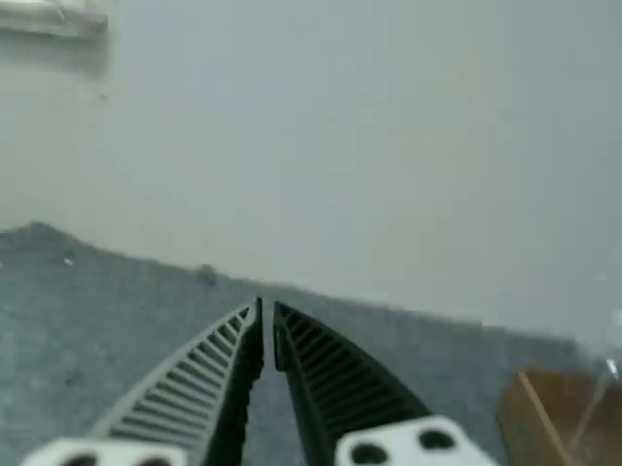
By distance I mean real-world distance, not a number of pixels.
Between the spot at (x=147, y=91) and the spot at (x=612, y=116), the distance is 488 mm.
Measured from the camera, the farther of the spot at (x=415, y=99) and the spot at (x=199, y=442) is the spot at (x=415, y=99).
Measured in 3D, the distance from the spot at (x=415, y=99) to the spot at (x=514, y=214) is 165 mm.
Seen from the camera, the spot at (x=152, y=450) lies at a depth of 71 mm.
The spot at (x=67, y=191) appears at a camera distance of 564 mm.
